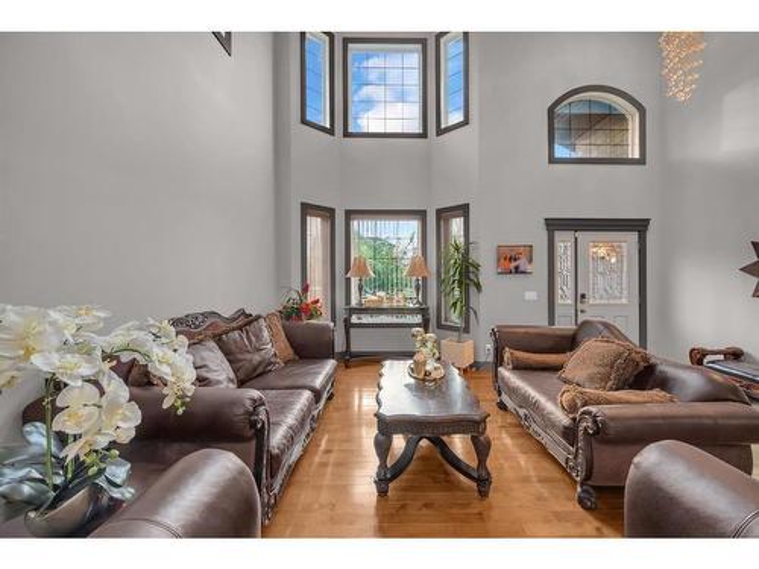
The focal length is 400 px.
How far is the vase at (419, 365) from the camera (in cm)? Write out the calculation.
Edge pixels: (420, 351), (417, 378)
Real size ≈ 21.1 cm
Size in pixels = √((420 - 417)² + (378 - 351)²) = 27 px
Distance = focal length · real size / size in pixels = 400 · 21.1 / 27 = 312.6 cm
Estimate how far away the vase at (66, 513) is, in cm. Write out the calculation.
Edge pixels: (29, 533), (108, 497)
Real size ≈ 19.3 cm
Size in pixels = √((108 - 29)² + (533 - 497)²) = 87 px
Distance = focal length · real size / size in pixels = 400 · 19.3 / 87 = 88.7 cm
